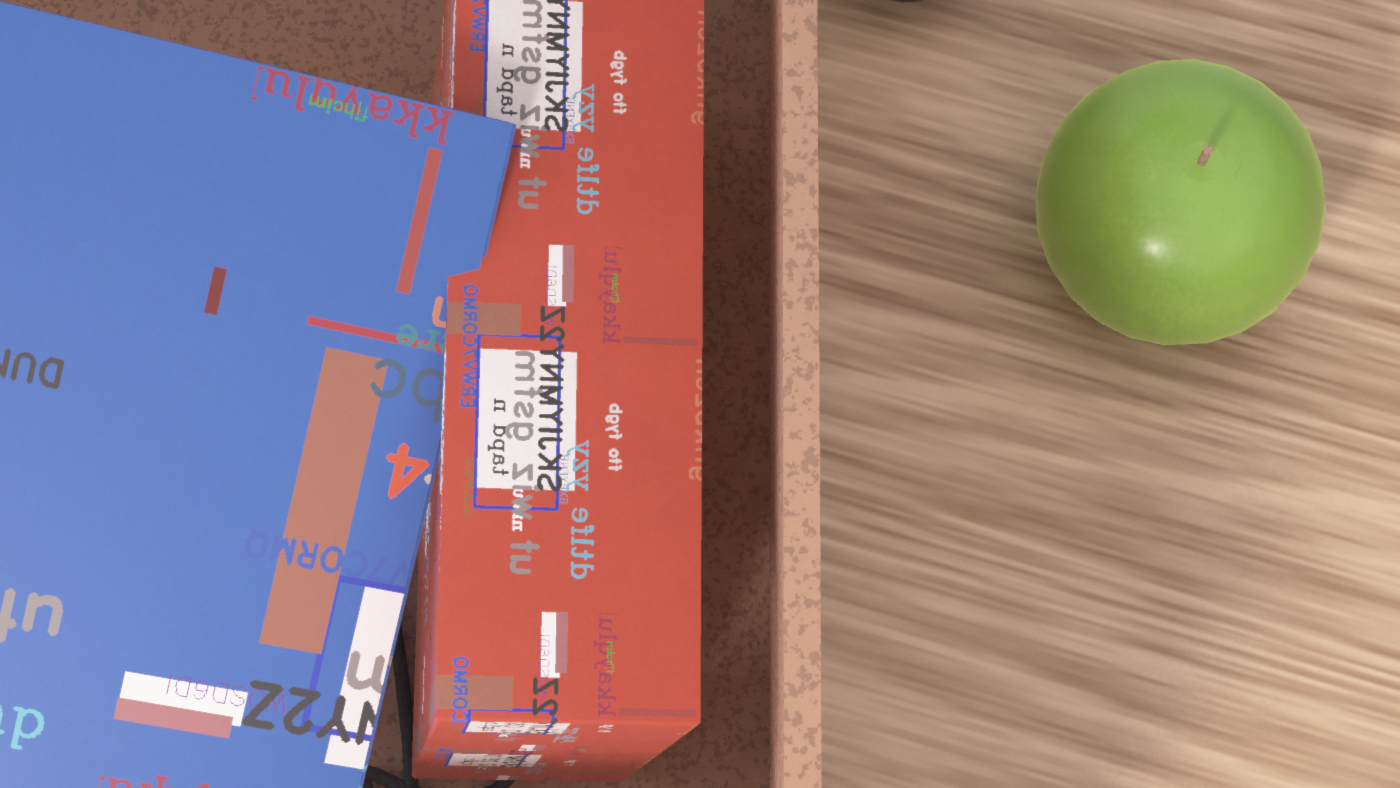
Based on this photo, what's the distance between the surface at (x=1195, y=648) and the box at (x=570, y=403)?
approx. 0.238 metres
What is the Euclidean distance between the surface at (x=100, y=118) and the surface at (x=1347, y=401)?
approx. 0.381 metres
Which is the more faraway one, the surface at (x=1195, y=648) or the box at (x=570, y=403)?
the surface at (x=1195, y=648)
Compute the norm of the vector from the surface at (x=145, y=753) to the surface at (x=1127, y=673).
approx. 0.291 metres
Camera-to-surface at (x=145, y=753) range?
approx. 0.617 metres
